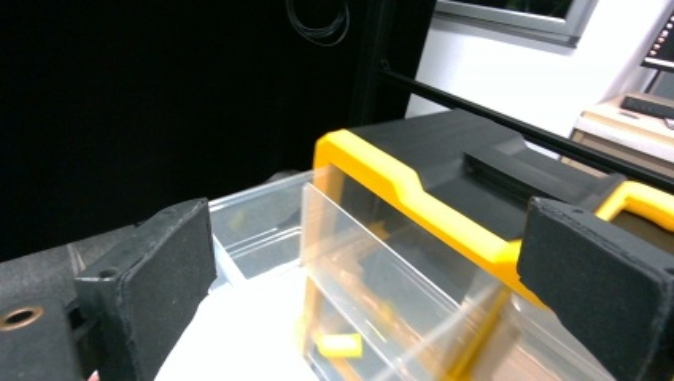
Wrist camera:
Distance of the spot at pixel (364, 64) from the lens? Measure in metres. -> 1.384 metres
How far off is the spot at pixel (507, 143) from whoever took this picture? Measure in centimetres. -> 24.6 centimetres
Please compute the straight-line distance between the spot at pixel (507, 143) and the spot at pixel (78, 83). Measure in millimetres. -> 1203 millimetres
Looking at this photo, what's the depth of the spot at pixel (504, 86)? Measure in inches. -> 50.4 inches
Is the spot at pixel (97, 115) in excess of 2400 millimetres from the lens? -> no
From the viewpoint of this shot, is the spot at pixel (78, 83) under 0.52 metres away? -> no
